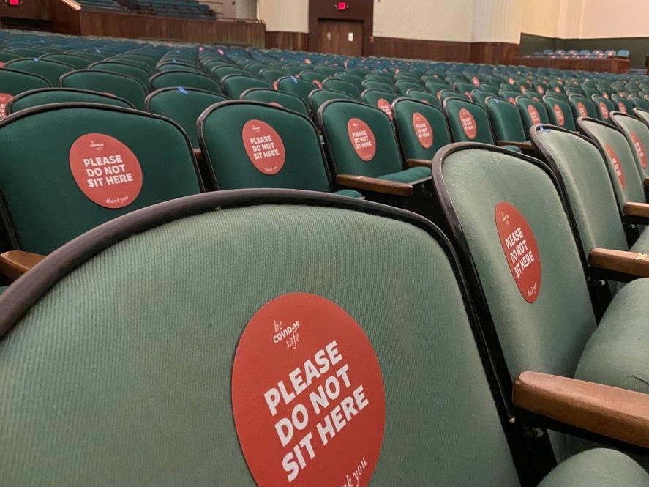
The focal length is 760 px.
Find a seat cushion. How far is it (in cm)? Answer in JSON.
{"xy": [637, 341], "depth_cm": 127.2}
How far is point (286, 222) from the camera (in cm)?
80.1
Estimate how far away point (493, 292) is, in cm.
108.9
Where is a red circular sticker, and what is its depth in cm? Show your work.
Location: (519, 249)
Edge pixels: (503, 201), (535, 300)
Size in the image = sqrt((535 - 503)^2 + (300 - 201)^2) = 104 px
Real size ≈ 16.7 cm
Distance from the camera = focal length * real size / size in the image = 760 * 16.7 / 104 = 122.0 cm
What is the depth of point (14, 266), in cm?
137.8
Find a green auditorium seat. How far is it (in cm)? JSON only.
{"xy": [246, 306], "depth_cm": 73.5}
